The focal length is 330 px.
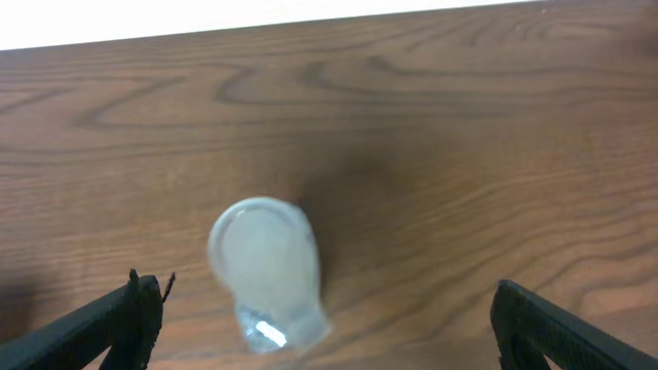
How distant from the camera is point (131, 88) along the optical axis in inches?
13.39

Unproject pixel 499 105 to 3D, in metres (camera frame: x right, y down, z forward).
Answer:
(0.179, -0.081, 0.342)

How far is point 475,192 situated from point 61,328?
1.000 ft

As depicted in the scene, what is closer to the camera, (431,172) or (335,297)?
(335,297)

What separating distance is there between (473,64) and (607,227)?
0.204 metres

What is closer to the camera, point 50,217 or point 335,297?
point 335,297

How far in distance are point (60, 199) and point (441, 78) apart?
385mm

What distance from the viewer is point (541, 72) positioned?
361 mm

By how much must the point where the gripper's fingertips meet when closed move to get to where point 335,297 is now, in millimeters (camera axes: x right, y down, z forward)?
(8, 56, 171)

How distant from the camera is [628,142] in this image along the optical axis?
32.8cm

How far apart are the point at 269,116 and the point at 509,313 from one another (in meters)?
0.283

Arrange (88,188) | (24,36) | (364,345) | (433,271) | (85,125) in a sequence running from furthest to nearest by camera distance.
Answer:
(24,36) → (85,125) → (88,188) → (433,271) → (364,345)

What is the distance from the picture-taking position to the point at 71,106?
331mm

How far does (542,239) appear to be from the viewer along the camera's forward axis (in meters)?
0.287

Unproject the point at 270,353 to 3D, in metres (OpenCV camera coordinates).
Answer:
(-0.041, 0.127, 0.248)

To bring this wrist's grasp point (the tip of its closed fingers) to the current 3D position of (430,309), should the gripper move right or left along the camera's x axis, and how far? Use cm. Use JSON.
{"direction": "right", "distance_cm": 8.3}

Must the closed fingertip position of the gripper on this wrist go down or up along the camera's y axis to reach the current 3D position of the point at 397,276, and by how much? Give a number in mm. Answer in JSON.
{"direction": "down", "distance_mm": 42}

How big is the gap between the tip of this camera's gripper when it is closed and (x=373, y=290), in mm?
185

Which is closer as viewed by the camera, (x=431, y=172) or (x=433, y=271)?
(x=433, y=271)

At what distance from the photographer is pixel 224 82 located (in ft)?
1.134

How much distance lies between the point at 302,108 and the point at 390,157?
0.100m

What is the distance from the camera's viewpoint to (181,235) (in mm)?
282

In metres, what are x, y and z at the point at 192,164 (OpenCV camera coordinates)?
(-0.123, -0.017, 0.309)

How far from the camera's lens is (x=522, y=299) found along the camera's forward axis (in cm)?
8.2

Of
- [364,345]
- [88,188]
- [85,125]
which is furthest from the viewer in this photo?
[85,125]

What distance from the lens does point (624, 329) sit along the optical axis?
26.0 centimetres

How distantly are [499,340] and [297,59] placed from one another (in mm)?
331
